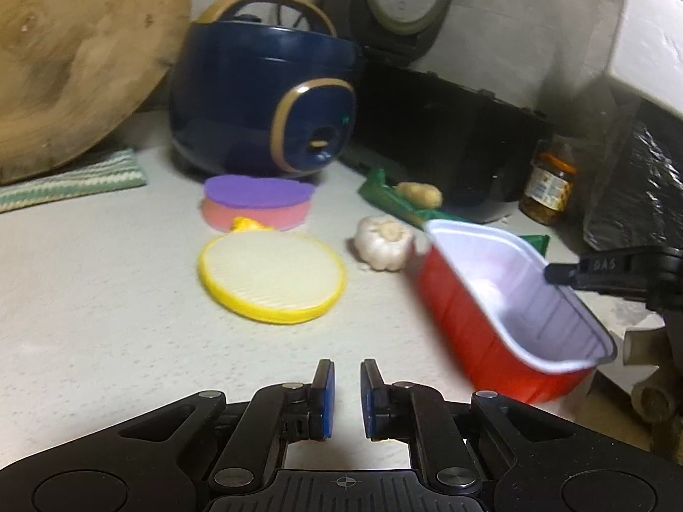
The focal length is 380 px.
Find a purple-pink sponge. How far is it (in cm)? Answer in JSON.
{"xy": [258, 201], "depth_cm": 33.0}
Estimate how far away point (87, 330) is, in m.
0.199
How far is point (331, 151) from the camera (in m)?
0.407
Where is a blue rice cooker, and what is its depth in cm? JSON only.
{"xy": [263, 111], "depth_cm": 32.7}
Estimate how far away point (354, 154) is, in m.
0.535
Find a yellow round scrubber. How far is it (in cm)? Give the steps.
Pixel: (273, 279)
Edges: (197, 265), (346, 288)
Size in pixels = √((346 − 197)² + (288 − 265)²) = 151 px
Actual size ≈ 11.2 cm
Depth = focal length × actual size / size in pixels = 380 × 11.2 / 151 = 28.2 cm
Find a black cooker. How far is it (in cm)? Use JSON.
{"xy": [444, 141], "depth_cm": 42.7}
